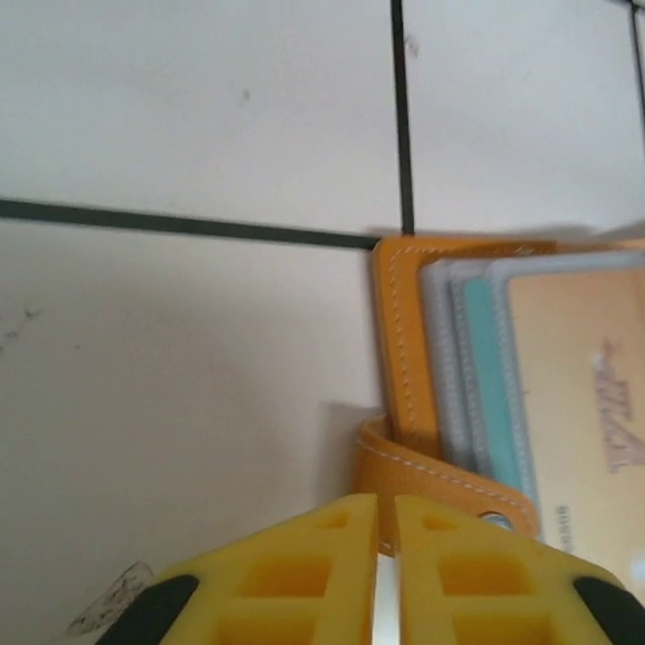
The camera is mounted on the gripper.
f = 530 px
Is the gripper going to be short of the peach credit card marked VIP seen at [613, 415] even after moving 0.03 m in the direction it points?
yes
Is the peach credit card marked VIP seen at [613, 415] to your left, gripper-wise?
no
